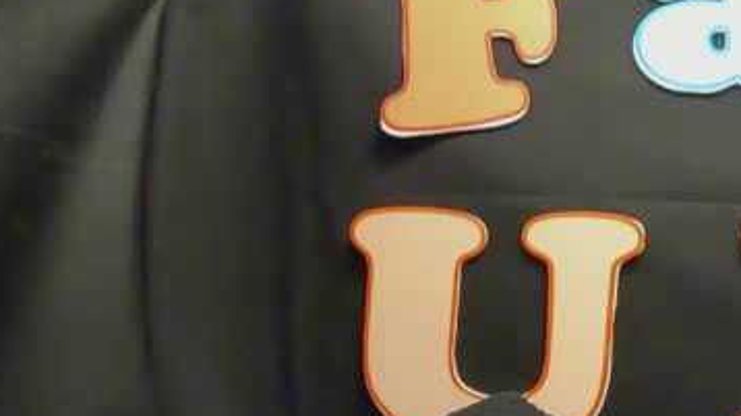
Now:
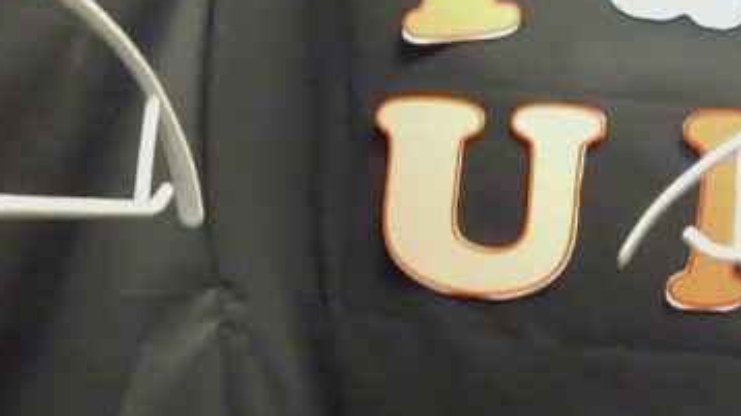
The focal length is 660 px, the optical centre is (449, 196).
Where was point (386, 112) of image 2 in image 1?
[362, 228]
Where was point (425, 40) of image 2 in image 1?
[409, 132]
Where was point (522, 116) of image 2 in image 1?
[537, 230]
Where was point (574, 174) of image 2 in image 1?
[606, 302]
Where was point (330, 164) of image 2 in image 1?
[300, 288]
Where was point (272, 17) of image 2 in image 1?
[227, 104]
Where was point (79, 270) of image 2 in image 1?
out of view
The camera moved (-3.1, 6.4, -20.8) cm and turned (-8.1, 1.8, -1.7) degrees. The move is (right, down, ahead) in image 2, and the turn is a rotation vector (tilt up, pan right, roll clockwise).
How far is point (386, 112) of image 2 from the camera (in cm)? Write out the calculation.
Same point in image 1: (362, 228)
Lens distortion: too large to triangulate
Estimated depth ≈ 96.4 cm
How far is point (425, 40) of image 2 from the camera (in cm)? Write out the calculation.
Same point in image 1: (409, 132)
Lens distortion: too large to triangulate
Estimated depth ≈ 96.2 cm
